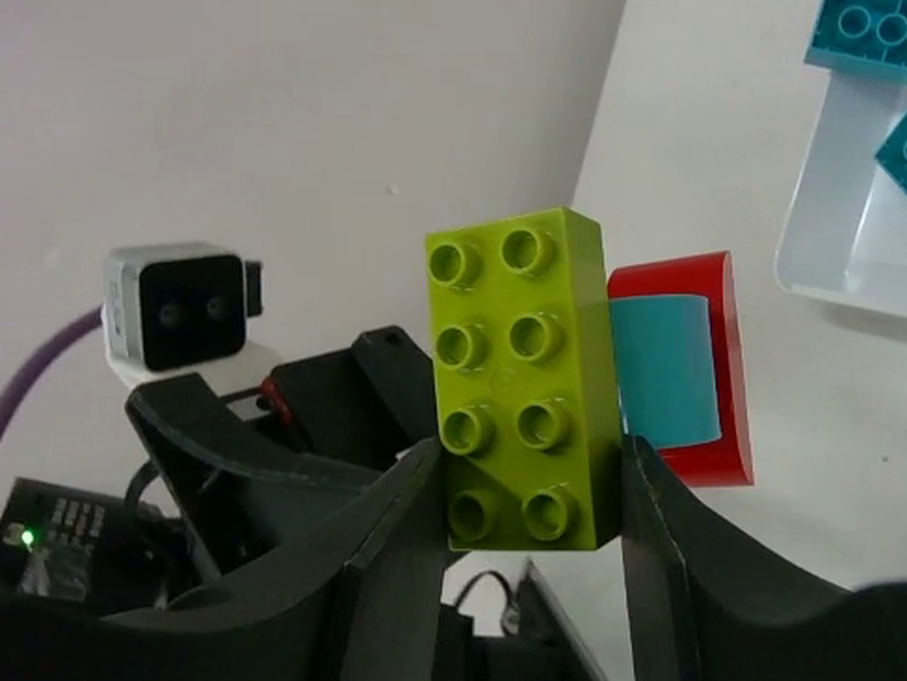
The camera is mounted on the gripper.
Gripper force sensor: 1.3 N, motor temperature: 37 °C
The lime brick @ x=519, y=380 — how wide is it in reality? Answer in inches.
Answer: 1.4 in
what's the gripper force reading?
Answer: The gripper force sensor reads 1.3 N.
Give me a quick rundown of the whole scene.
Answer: A black gripper is holding a lime green toy brick with eight studs over a pale surface. Behind the brick is a red object with a curved teal part, and a white tray with teal bricks is at the upper right. Another black robotic device with a small silver and black camera-like module is on the left.
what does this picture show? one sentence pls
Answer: A wrist-view shot of a black gripper holding a lime green toy brick, with a red and teal object and a white tray of teal bricks nearby.
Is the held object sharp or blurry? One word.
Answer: Sharp
